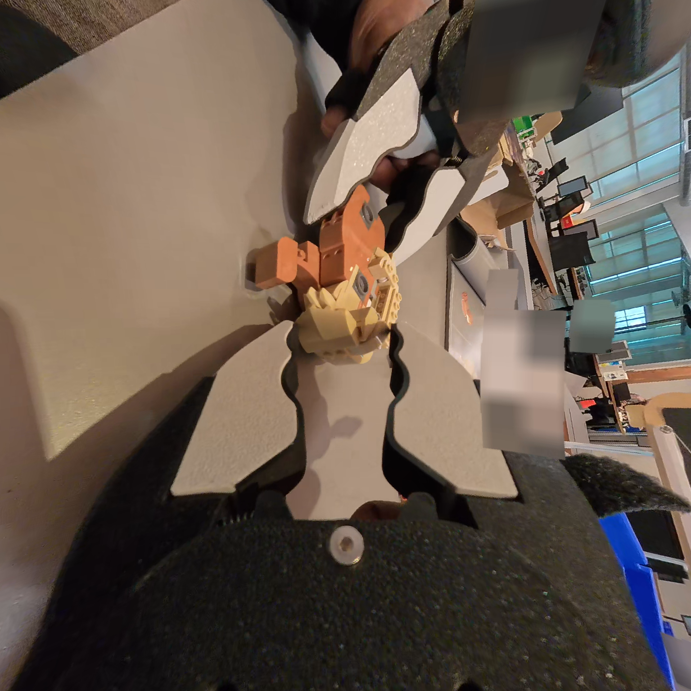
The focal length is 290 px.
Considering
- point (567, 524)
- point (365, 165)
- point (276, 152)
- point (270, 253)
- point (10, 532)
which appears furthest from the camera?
point (276, 152)

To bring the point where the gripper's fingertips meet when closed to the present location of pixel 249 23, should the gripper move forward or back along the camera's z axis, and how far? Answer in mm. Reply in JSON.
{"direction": "forward", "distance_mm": 48}

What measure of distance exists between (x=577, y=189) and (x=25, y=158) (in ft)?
17.589

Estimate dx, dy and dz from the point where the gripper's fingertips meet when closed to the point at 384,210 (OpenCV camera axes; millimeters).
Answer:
(31, -98, 87)

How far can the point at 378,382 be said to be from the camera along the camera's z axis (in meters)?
0.214

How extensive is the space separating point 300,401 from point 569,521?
124 millimetres

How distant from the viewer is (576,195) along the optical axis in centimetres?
444.3

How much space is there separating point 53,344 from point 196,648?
10.2 centimetres

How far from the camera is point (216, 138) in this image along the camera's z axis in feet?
0.512

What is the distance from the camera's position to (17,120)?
99 millimetres

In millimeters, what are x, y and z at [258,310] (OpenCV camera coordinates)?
(-46, -18, 153)

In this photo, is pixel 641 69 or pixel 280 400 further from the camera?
pixel 641 69

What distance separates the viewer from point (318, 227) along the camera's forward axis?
0.202 meters

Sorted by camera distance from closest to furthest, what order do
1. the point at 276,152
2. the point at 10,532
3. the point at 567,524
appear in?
1. the point at 567,524
2. the point at 10,532
3. the point at 276,152

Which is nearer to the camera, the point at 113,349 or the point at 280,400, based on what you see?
the point at 280,400

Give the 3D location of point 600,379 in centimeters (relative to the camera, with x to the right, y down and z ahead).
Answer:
(305.5, 40.7, 346.8)

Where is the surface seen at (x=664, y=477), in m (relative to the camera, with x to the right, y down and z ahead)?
(0.462, 0.191, 0.420)

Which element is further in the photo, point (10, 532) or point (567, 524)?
point (10, 532)

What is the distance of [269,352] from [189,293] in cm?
5.6

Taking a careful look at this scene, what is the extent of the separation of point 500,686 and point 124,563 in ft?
0.196

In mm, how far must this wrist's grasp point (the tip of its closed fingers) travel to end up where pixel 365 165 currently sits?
94

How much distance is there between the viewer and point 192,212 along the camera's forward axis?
13.8cm

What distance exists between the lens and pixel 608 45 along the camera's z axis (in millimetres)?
118

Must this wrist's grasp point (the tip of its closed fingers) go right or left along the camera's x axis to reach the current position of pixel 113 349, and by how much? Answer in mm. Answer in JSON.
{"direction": "left", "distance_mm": 84}

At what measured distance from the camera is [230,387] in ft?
0.288

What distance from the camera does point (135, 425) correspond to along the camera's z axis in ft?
0.345

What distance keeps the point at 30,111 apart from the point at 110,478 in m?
0.131
